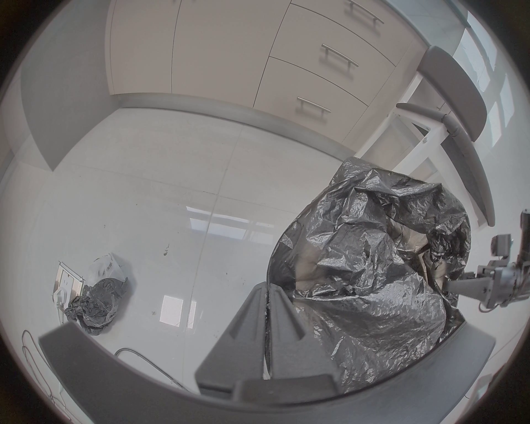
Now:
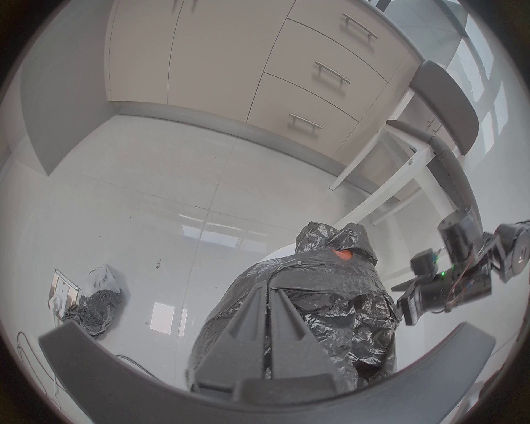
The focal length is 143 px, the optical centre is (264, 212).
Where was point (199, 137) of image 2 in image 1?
[205, 125]
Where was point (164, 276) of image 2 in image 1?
[173, 263]
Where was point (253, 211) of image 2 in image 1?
[264, 196]
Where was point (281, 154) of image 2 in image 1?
[289, 141]
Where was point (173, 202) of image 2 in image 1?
[180, 188]
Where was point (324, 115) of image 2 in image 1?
[333, 99]
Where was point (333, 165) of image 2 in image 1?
[343, 151]
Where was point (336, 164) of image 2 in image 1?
[345, 150]
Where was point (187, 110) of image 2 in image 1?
[192, 98]
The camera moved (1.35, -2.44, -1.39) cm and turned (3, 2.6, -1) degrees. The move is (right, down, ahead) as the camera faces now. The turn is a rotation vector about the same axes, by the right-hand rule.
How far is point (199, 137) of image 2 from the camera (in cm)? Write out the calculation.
In image 1: (205, 125)
Lens distortion: too large to triangulate
Estimated depth ≈ 56.8 cm
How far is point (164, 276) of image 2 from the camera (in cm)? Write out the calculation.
In image 1: (173, 263)
Lens distortion: too large to triangulate
Estimated depth ≈ 26.6 cm
